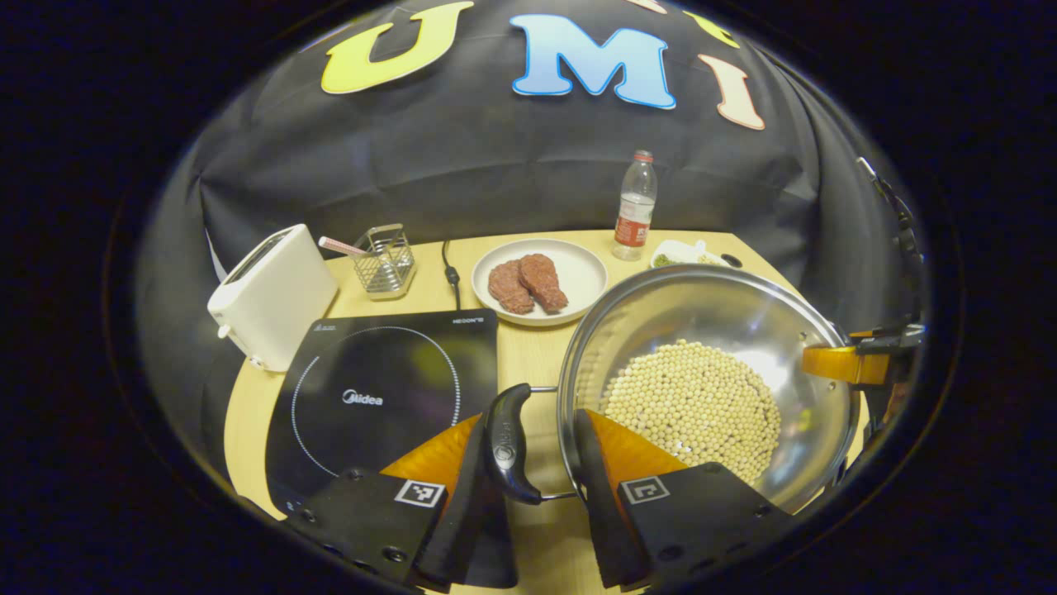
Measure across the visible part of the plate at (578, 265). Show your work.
Actual size ≈ 22.0 cm
Edges: (471, 282), (607, 282)
Size in pixels = 607 - 471 = 136 px
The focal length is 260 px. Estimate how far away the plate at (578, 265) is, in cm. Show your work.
Distance from the camera = focal length × actual size / size in pixels = 260 × 22.0 / 136 = 42.1 cm
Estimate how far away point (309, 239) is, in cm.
34.2
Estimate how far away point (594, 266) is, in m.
0.443
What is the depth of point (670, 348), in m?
0.234
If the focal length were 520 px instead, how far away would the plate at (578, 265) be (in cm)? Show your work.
Distance from the camera = focal length × actual size / size in pixels = 520 × 22.0 / 136 = 84.1 cm
